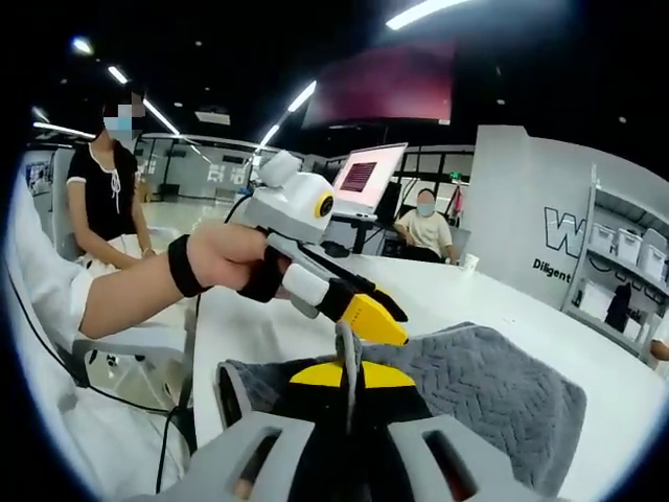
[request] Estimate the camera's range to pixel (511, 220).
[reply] 204.7 centimeters
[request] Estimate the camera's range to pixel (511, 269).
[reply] 206.9 centimeters
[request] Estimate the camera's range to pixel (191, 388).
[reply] 29.0 centimeters
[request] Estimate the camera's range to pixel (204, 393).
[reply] 11.8 centimeters
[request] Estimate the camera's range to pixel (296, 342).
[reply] 21.7 centimeters
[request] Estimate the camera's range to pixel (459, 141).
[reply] 306.6 centimeters
